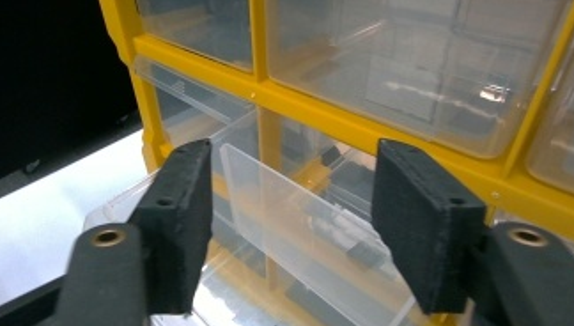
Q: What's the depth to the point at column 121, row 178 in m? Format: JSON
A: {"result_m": 0.47}
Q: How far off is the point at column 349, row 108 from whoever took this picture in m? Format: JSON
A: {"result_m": 0.18}
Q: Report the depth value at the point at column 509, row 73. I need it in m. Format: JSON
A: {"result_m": 0.13}
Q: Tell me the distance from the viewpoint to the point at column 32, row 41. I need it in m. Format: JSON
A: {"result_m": 1.06}
